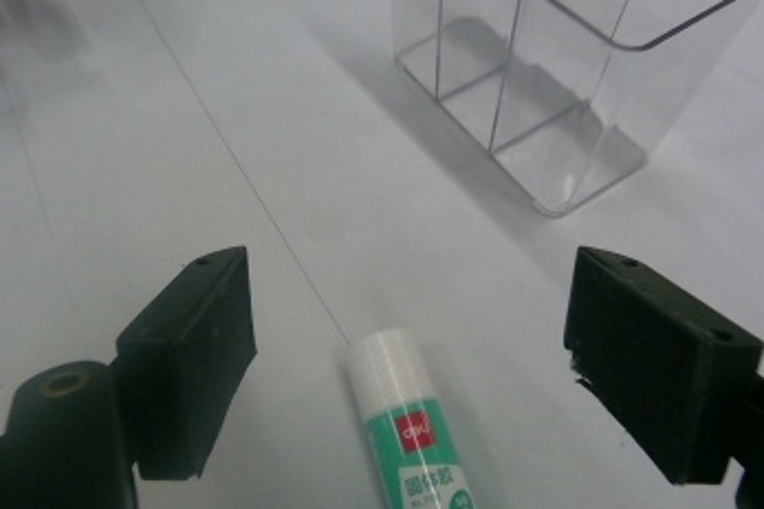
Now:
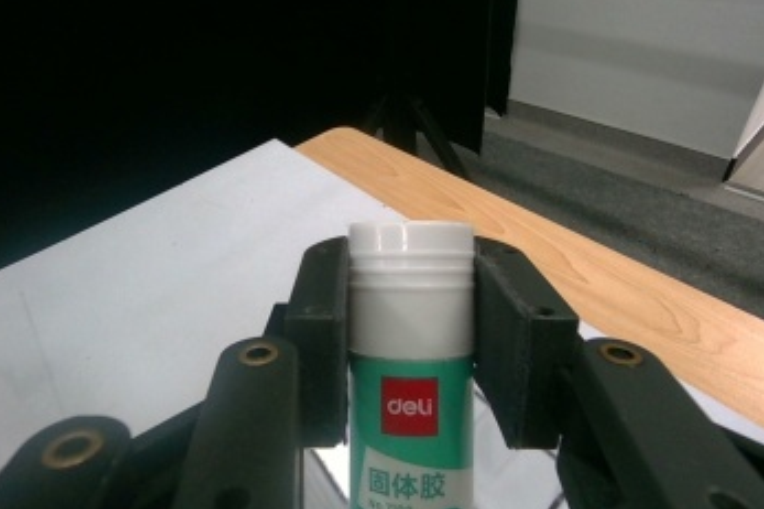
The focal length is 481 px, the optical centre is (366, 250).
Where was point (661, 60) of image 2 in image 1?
out of view
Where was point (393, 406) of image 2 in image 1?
moved
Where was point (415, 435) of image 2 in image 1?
moved
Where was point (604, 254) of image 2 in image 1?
out of view
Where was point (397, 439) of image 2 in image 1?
moved
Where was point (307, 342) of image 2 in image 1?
on the gripper
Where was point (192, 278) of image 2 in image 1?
out of view
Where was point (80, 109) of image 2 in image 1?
out of view
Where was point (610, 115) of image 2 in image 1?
out of view
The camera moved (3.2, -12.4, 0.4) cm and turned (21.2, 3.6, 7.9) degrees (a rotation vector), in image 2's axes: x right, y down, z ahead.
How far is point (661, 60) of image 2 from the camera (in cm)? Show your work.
Same point in image 1: out of view, so can't triangulate
Estimated depth: about 138.1 cm
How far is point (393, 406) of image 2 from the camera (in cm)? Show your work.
Same point in image 1: it moved, so can't triangulate
Estimated depth: about 8.8 cm
